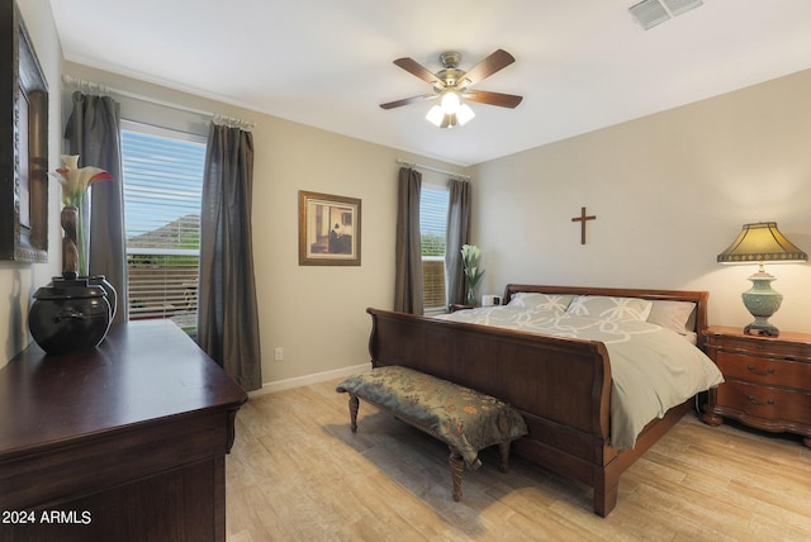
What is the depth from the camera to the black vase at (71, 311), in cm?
128.4
